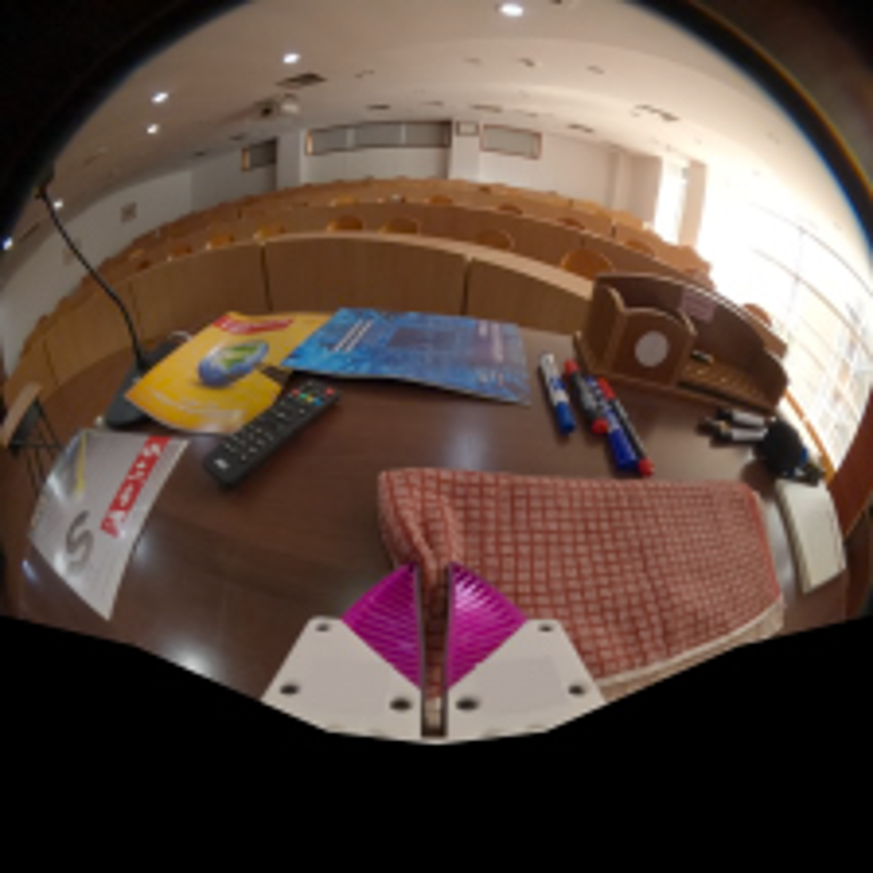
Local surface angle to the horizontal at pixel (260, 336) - 3 degrees
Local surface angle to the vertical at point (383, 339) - 88 degrees
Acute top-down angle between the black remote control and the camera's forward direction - 23 degrees
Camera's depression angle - 43 degrees
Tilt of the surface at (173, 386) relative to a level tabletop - 27 degrees
